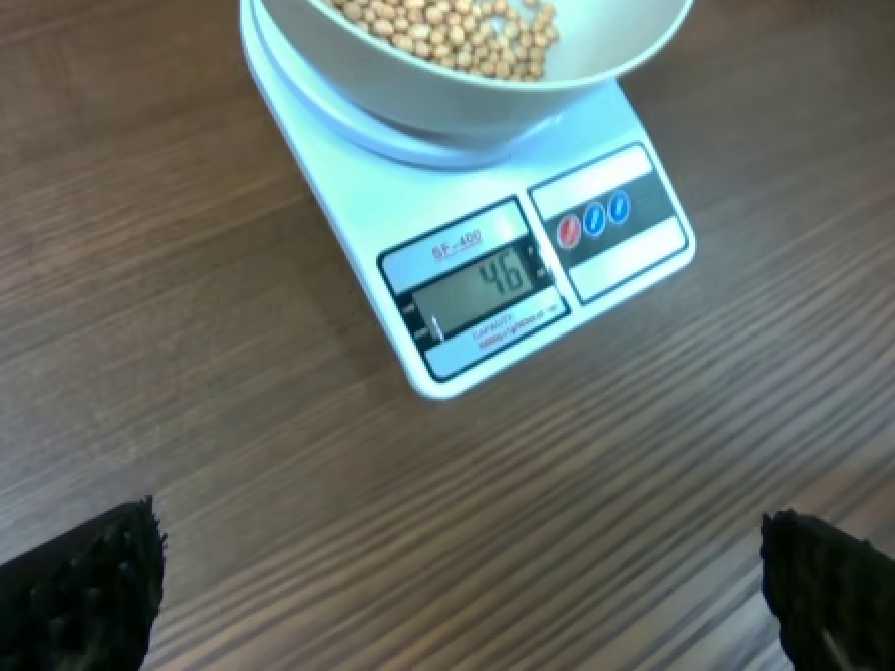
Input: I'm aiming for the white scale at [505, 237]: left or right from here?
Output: right
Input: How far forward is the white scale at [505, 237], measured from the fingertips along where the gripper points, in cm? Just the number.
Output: 18.3
